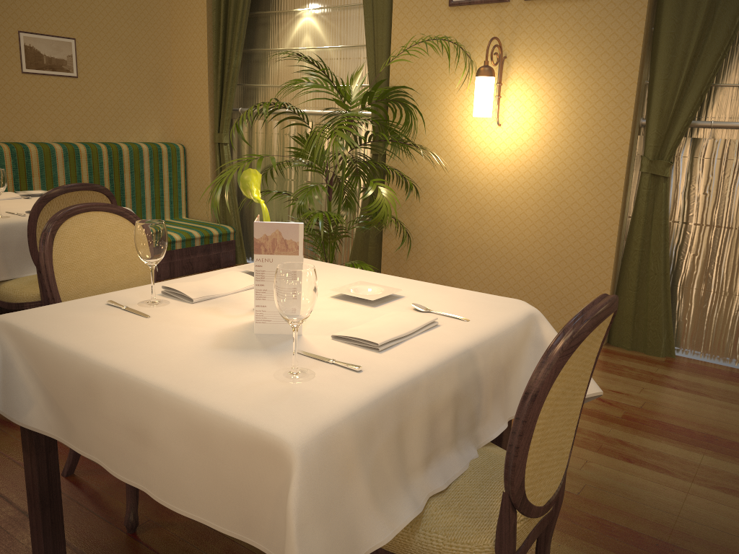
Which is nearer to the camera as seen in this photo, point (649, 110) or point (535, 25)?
point (649, 110)

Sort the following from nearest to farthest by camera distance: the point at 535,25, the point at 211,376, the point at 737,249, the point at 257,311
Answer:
the point at 211,376 → the point at 257,311 → the point at 737,249 → the point at 535,25

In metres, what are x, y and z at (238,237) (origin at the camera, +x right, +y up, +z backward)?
(-1.16, 0.35, -5.69)

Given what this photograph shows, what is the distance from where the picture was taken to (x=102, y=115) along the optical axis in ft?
17.3

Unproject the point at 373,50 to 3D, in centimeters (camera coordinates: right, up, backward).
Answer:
(3, 160, -452)

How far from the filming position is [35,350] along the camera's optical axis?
1.48 m

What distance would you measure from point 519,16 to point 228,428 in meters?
3.48

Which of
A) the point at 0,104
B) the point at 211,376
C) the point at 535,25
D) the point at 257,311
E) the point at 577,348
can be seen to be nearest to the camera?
the point at 577,348

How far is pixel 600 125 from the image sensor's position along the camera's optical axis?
369cm

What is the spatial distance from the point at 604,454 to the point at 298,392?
5.92ft

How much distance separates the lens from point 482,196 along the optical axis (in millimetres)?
4192

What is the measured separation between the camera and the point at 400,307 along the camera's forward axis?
71.6 inches

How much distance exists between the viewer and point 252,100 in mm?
5541

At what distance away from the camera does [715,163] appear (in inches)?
140

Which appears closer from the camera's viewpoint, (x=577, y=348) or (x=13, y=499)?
(x=577, y=348)

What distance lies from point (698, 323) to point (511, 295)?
110 cm

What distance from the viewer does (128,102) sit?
17.8 ft

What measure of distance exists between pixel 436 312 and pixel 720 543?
1231 millimetres

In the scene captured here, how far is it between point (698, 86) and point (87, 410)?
3348mm

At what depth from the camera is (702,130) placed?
3596 millimetres

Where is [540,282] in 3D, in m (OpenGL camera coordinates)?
(1.08, -0.03, -4.06)

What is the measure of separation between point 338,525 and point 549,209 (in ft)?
10.5

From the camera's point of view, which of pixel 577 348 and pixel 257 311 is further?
pixel 257 311
